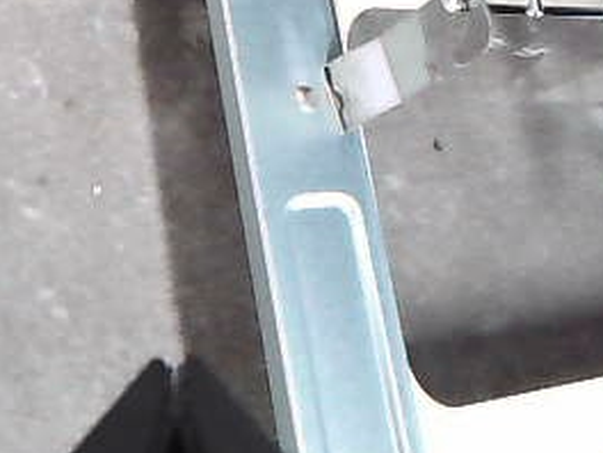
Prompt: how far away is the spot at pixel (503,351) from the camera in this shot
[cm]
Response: 29.4 centimetres.

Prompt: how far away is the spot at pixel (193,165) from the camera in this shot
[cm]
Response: 24.6 centimetres.

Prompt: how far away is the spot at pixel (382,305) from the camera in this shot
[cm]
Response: 21.6 centimetres.

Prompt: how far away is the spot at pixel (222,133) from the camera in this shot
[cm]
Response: 25.4 centimetres.

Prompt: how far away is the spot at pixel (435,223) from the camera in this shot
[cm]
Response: 28.9 centimetres.

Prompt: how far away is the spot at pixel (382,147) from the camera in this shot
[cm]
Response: 28.3 centimetres.

